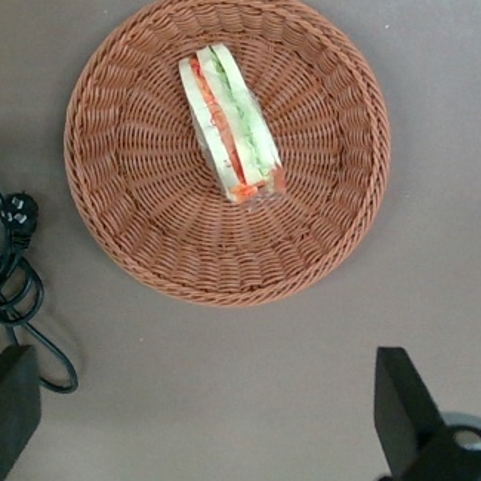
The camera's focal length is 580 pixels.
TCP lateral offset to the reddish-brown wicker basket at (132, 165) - Left by 104 millimetres.
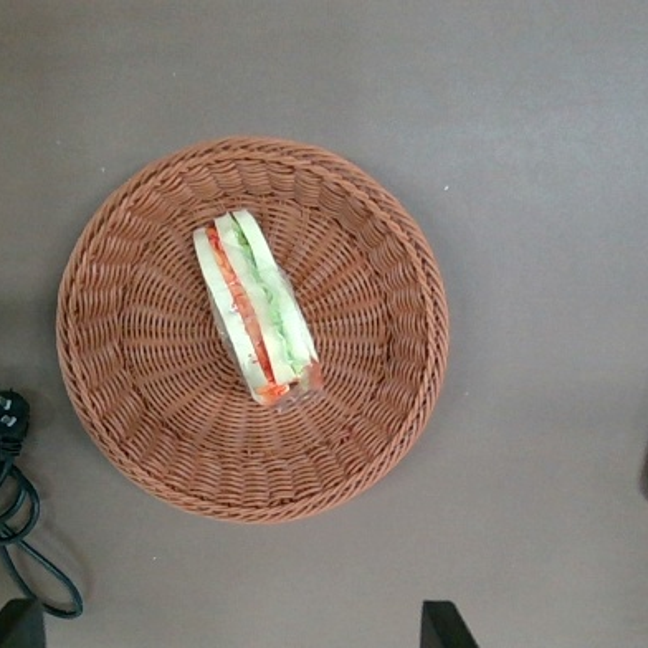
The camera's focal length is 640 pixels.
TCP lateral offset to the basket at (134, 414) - Left by 110 millimetres.
